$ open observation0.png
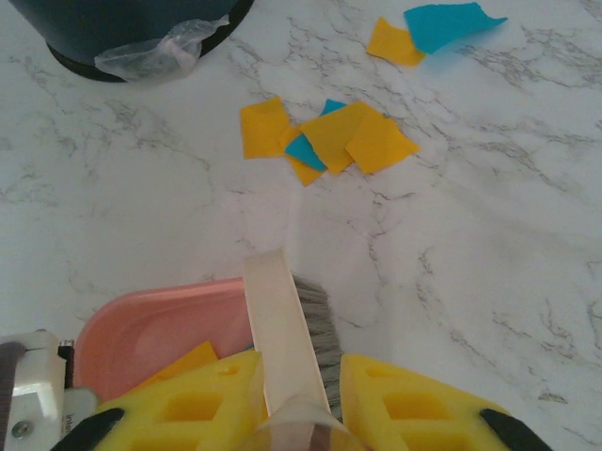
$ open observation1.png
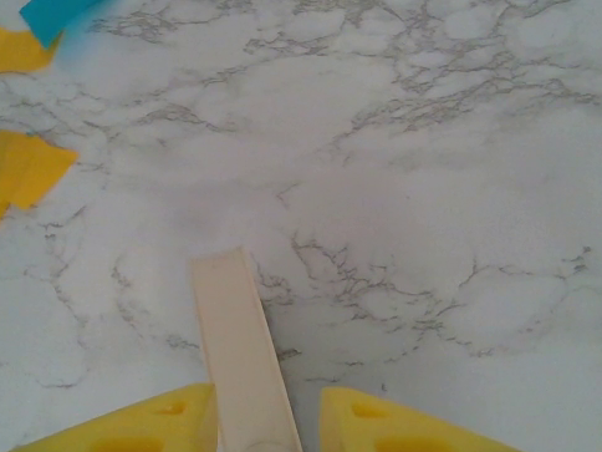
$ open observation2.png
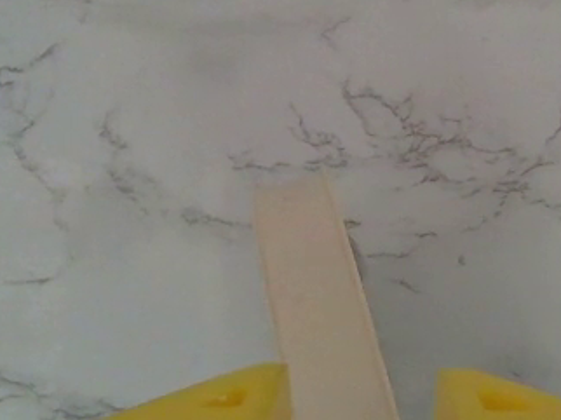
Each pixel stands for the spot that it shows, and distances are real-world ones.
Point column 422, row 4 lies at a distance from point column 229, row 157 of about 110 mm.
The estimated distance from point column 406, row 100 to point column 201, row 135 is 87 mm.
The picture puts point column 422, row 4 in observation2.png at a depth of 295 mm.
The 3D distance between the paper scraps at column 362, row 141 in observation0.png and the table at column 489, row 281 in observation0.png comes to 133 mm.
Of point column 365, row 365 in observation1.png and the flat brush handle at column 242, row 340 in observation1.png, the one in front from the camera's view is the flat brush handle at column 242, row 340 in observation1.png.
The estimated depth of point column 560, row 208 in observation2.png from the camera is 267 mm.
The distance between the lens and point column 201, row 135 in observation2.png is 288 mm.
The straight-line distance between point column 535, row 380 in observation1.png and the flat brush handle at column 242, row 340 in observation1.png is 148 mm.
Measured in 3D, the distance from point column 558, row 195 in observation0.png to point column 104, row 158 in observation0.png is 352 mm.
